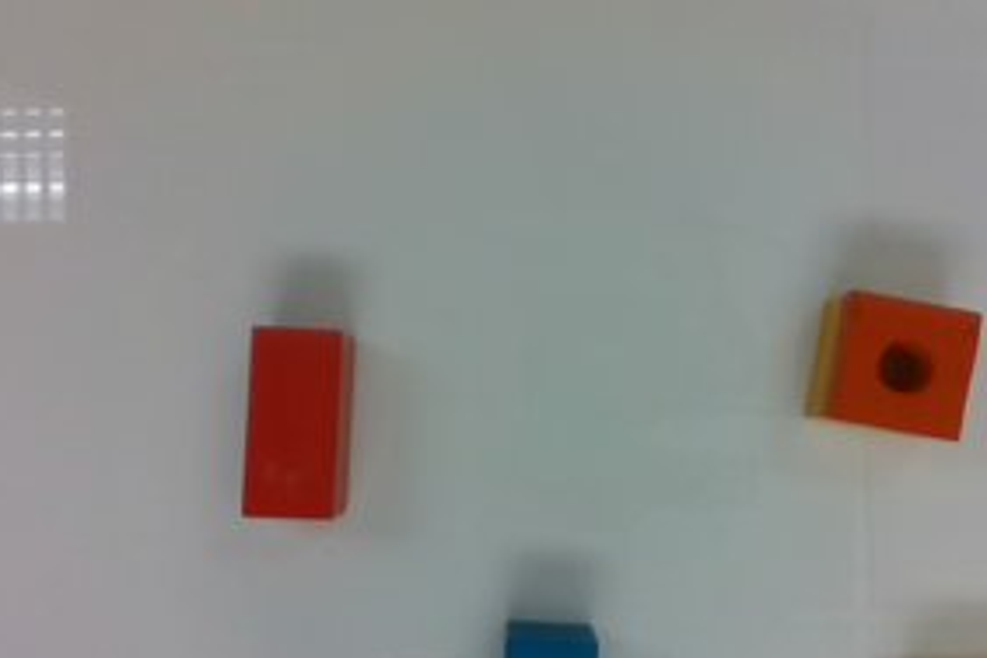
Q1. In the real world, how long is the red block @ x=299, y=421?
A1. 5.9 centimeters

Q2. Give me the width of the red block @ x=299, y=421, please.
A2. 3.0 centimeters

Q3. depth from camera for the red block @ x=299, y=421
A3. 33.4 centimeters

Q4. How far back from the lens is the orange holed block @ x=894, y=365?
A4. 34.5 centimeters

